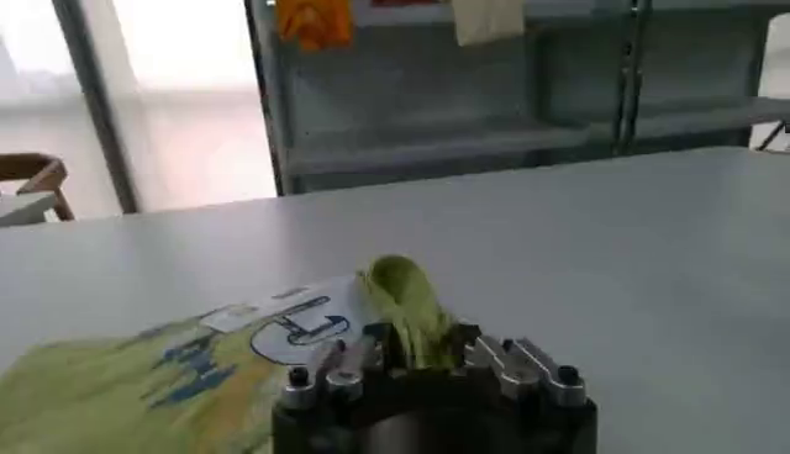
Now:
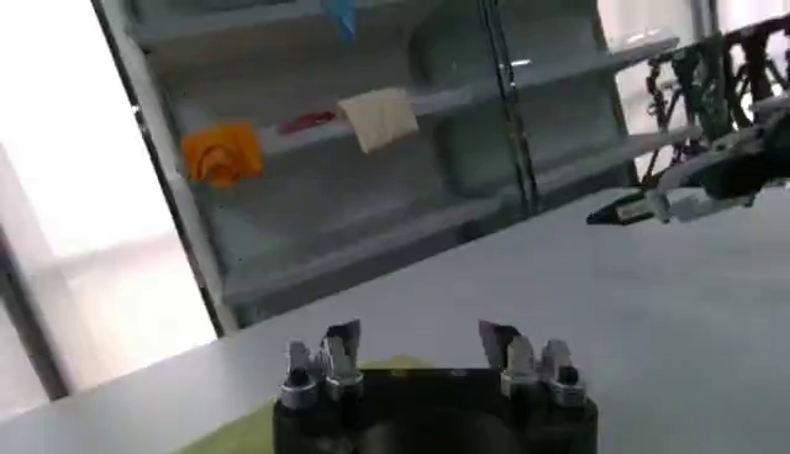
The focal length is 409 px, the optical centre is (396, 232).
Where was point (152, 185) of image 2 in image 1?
[236, 35]
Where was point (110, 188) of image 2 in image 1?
[196, 28]
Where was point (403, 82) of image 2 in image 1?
out of view
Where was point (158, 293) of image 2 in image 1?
[225, 145]
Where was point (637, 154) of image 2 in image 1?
[758, 122]
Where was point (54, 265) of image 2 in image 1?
[138, 96]
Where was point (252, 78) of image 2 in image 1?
out of view
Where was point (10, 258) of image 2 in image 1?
[102, 78]
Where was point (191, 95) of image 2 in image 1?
out of view
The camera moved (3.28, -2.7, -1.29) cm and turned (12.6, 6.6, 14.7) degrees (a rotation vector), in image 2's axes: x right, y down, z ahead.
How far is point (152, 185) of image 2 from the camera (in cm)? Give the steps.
Same point in image 1: (236, 35)
Lens distortion: small
Without the rotation = (236, 35) rotated by (-12.6, -6.6, -14.7) degrees = (158, 179)
Disparity in x = 158 - 152 = 6 px, too small to triangulate
Depth ≈ 151.6 cm
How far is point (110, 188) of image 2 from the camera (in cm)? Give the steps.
Same point in image 1: (196, 28)
Lens distortion: small
Without the rotation = (196, 28) rotated by (-12.6, -6.6, -14.7) degrees = (116, 181)
Disparity in y = 181 - 188 = -7 px, too small to triangulate
Depth ≈ 148.2 cm
